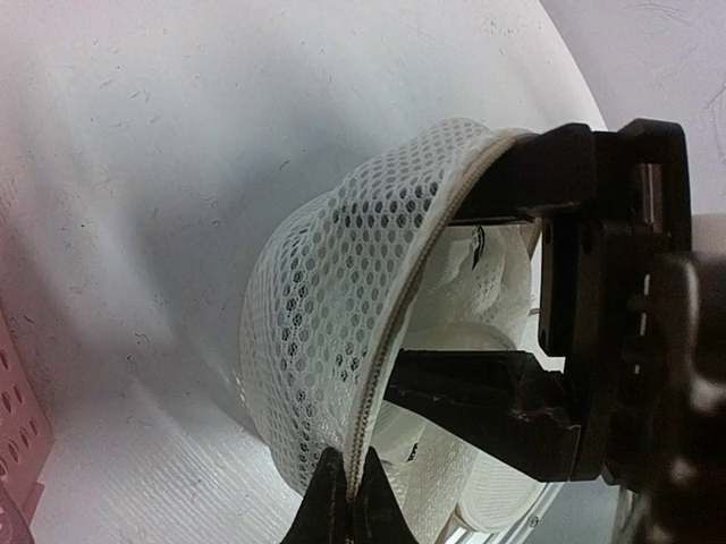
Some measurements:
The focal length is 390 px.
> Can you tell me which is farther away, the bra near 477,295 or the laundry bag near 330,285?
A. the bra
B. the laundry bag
A
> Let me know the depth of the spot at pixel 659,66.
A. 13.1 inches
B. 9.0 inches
A
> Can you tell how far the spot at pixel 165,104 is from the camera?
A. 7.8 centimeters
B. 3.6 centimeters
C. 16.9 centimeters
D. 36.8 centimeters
C
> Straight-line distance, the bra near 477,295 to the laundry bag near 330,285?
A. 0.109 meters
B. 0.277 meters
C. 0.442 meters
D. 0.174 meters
A
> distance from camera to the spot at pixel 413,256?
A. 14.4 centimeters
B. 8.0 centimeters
B
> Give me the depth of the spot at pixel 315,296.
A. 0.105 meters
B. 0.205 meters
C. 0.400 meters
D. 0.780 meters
A
